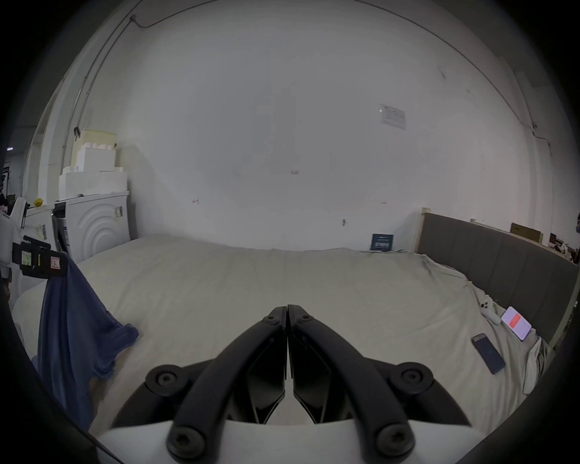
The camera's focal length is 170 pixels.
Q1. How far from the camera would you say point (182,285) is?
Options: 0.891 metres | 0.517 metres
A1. 0.517 metres

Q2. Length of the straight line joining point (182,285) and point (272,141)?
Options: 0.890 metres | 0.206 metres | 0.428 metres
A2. 0.890 metres

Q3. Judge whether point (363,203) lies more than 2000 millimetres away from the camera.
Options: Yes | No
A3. No

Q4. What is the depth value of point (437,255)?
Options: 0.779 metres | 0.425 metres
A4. 0.779 metres

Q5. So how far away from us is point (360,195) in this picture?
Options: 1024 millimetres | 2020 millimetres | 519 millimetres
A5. 1024 millimetres

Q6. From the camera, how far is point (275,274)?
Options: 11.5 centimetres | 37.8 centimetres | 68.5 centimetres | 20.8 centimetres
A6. 68.5 centimetres

